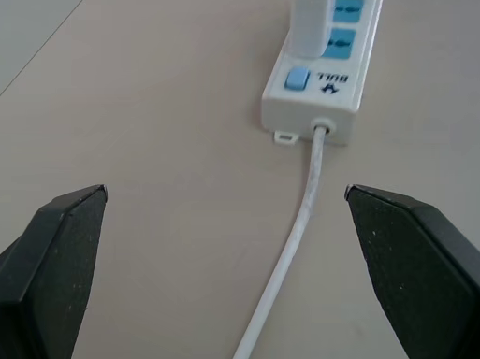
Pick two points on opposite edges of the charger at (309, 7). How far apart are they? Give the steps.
Actual size ≈ 2.6 cm
Opposite edges: (291, 4), (332, 11)
Size in pixels = √((332 - 291)² + (11 - 4)²) = 42 px
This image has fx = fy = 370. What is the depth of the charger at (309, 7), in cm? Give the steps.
Distance from the camera = focal length × actual size / size in pixels = 370 × 2.6 / 42 = 22.9 cm
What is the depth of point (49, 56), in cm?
36.0
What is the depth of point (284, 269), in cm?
19.2
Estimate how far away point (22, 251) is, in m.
0.07
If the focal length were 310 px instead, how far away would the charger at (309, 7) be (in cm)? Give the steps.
Distance from the camera = focal length × actual size / size in pixels = 310 × 2.6 / 42 = 19.2 cm
